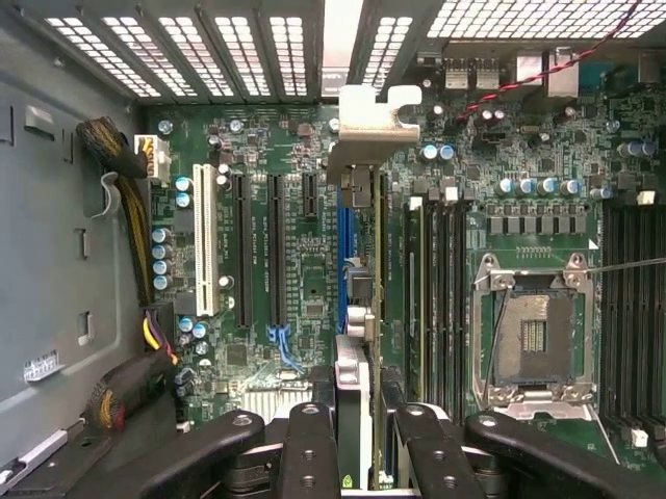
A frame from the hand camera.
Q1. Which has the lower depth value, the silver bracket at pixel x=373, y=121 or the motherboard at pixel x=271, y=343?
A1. silver bracket

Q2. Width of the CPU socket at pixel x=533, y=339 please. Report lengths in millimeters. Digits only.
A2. 77

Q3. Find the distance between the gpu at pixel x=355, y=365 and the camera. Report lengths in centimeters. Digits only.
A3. 14.2

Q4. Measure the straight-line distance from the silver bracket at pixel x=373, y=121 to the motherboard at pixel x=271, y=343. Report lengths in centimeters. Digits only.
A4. 16.7

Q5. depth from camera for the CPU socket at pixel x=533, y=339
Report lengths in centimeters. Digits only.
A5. 25.2

